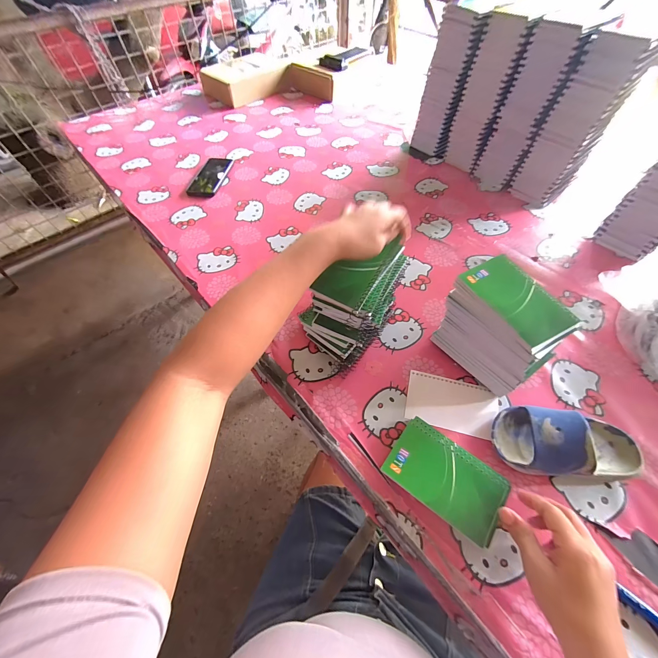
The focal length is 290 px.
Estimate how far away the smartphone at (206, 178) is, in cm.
77.2
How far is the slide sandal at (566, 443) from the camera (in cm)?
36.2
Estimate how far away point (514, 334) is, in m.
0.37
